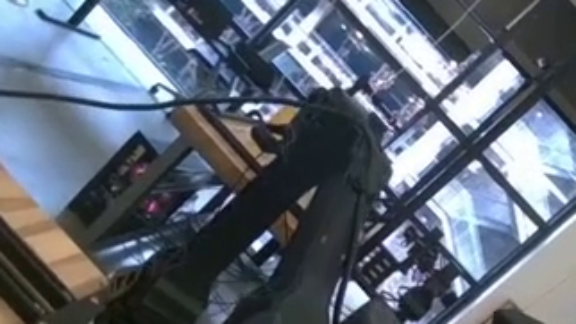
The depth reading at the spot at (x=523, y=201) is 14.6 feet.
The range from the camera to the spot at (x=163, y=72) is 15.1 feet.
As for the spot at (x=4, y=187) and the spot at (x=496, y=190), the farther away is the spot at (x=496, y=190).
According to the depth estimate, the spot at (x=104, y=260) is 7.5 feet from the camera.
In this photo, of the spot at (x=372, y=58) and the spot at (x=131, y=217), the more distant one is the spot at (x=372, y=58).
